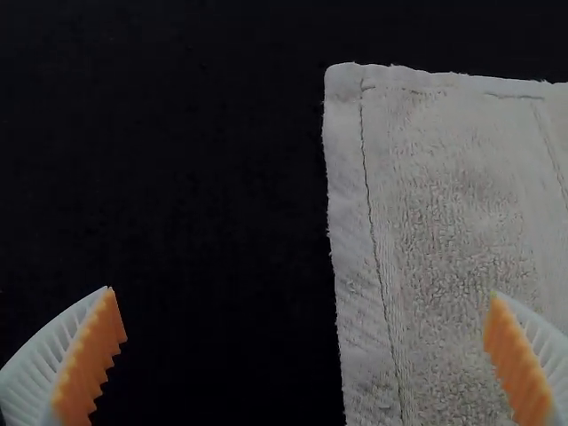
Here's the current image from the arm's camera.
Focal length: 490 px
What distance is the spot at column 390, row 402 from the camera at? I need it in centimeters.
12.1 centimeters
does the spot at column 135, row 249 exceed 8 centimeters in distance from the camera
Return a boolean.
true
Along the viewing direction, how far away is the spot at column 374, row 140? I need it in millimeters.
155 millimeters
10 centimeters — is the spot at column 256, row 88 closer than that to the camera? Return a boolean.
false
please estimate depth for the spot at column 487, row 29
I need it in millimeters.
184 millimeters
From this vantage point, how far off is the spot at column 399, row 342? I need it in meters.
0.128 meters
